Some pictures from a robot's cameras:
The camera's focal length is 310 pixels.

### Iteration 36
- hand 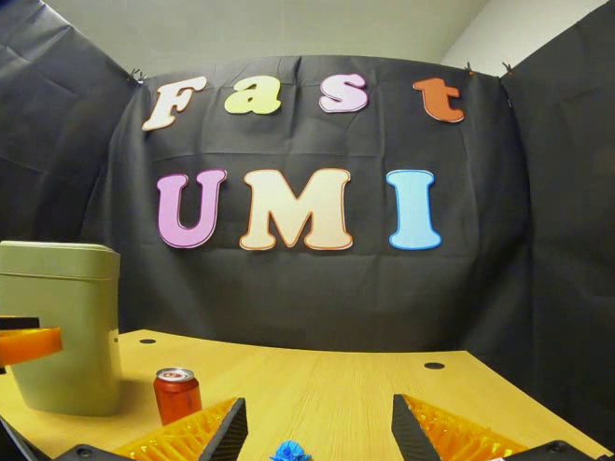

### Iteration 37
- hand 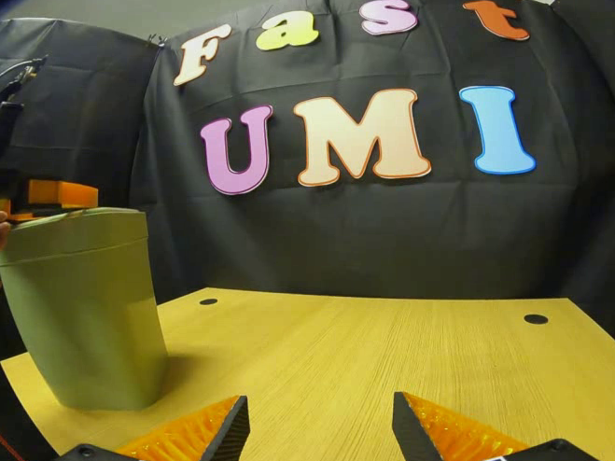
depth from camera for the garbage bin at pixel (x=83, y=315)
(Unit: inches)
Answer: Somewhere near 10.5 inches.
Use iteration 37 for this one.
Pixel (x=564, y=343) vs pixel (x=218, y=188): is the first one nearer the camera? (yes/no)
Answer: yes
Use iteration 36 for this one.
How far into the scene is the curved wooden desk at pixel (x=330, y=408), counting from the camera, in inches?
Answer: Somewhere near 16.6 inches.
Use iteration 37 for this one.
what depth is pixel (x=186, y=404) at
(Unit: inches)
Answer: Pixel (x=186, y=404) sits about 12.1 inches away.
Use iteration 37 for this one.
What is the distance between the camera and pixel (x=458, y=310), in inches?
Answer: 23.6 inches.
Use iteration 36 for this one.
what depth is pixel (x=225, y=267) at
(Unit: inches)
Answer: Estimated at 37.1 inches.
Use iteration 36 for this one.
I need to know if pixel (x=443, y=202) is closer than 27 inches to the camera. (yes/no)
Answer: no
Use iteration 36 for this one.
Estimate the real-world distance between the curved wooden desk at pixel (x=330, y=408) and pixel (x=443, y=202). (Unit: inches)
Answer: That's roughly 28.5 inches.
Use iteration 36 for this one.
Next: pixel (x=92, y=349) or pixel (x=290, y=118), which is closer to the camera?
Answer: Should be pixel (x=92, y=349).
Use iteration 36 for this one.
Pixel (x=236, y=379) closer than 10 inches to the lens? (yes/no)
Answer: no
